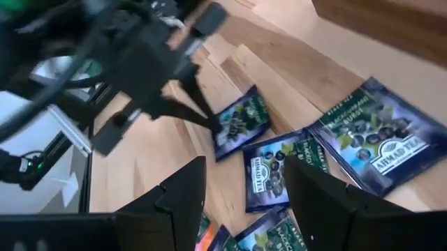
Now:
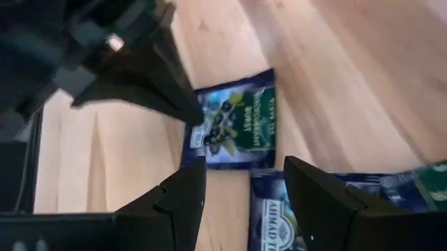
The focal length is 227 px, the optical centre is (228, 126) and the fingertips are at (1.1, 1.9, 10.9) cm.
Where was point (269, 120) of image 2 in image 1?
[263, 107]
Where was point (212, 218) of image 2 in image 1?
[224, 189]
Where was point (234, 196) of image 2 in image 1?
[235, 170]
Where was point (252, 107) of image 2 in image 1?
[250, 106]
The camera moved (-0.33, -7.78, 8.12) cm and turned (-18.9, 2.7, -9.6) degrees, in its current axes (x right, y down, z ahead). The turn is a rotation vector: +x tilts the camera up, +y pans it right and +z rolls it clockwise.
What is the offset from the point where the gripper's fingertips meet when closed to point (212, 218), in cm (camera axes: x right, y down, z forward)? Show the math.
In image 1: (224, 189)
Lens distortion: small
With the camera's turn undone = (224, 189) rotated by (18.9, -2.7, 9.6) degrees = (210, 111)
Parallax in y = 111 − 218 = -107 px
Pixels from centre = 111 − 126 = -15 px
Depth = (focal length × move down − pixels from centre × move ahead) ÷ parallax = (227 × (-7.78) − (-15) × 8.12) ÷ (-107) = (-1766.06 − (-121.8)) ÷ (-107) = -1644.26 ÷ (-107) = 15.4 cm
Right of the camera = (x − centre x) × depth ÷ focal length = (212 − 228) × 15.4 ÷ 227 = -1.1 cm
Down from the camera = (y − centre y) × depth ÷ focal length = (218 − 126) × 15.4 ÷ 227 = 6.2 cm
From the fingertips = (right, down, depth) − fingertips = (-1.1, 6.2, 15.4) − (1.1, 1.9, 10.9) = (-2.2, 4.3, 4.5) cm
Between the fingers? no
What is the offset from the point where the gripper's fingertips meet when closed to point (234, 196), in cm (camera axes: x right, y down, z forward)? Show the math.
In image 1: (235, 170)
Lens distortion: small
With the camera's turn undone = (235, 170) rotated by (18.9, -2.7, 9.6) degrees = (223, 94)
Parallax in y = 94 − 196 = -102 px
Pixels from centre = 94 − 126 = -32 px
Depth = (focal length × move down − pixels from centre × move ahead) ÷ parallax = (227 × (-7.78) − (-32) × 8.12) ÷ (-102) = (-1766.06 − (-259.84)) ÷ (-102) = -1506.22 ÷ (-102) = 14.8 cm
Right of the camera = (x − centre x) × depth ÷ focal length = (234 − 228) × 14.8 ÷ 227 = 0.4 cm
Down from the camera = (y − centre y) × depth ÷ focal length = (196 − 126) × 14.8 ÷ 227 = 4.6 cm
From the fingertips = (right, down, depth) − fingertips = (0.4, 4.6, 14.8) − (1.1, 1.9, 10.9) = (-0.7, 2.7, 3.9) cm
Between the fingers? no
